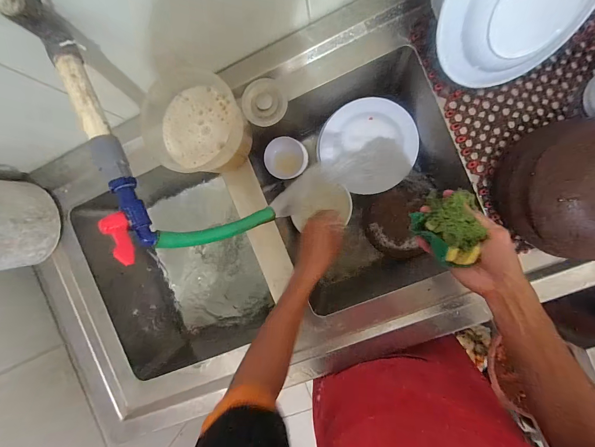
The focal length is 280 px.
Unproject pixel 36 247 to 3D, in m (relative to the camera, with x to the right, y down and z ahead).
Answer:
(-0.521, 0.048, 0.557)

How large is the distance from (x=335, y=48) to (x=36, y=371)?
88.8cm

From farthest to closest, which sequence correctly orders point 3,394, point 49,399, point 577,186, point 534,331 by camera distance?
point 49,399 → point 3,394 → point 577,186 → point 534,331

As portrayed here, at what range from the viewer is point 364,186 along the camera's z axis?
0.72 m

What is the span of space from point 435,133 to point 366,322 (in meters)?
0.43

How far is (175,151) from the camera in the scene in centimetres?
47.1

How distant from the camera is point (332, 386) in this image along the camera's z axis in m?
0.48

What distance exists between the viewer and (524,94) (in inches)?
18.29

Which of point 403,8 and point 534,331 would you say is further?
point 403,8

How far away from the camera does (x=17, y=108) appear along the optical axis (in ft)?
1.79

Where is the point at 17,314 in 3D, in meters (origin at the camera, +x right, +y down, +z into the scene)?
(-0.580, 0.188, 0.577)

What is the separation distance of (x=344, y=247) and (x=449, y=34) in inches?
19.66

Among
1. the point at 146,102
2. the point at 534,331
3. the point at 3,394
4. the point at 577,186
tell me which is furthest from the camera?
the point at 3,394

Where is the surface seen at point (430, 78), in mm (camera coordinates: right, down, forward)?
(232, -253, 487)

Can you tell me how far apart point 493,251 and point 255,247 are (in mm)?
378

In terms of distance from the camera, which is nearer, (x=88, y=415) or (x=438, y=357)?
(x=438, y=357)

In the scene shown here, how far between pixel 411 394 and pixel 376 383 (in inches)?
2.50

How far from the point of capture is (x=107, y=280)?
24.80 inches

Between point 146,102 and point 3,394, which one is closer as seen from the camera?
point 146,102

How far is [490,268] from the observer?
1.206ft

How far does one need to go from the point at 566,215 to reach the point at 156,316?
0.83 m

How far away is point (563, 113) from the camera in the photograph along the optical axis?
17.93 inches

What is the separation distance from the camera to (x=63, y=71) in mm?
310
